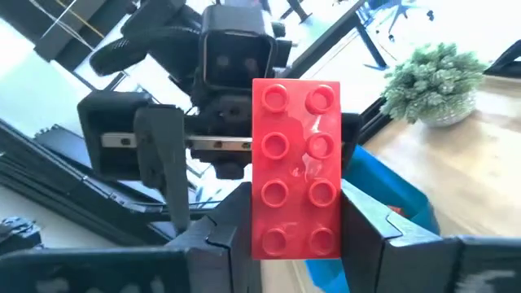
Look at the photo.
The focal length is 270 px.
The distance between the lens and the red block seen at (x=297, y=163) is 9 cm.
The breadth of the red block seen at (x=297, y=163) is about 3 cm.
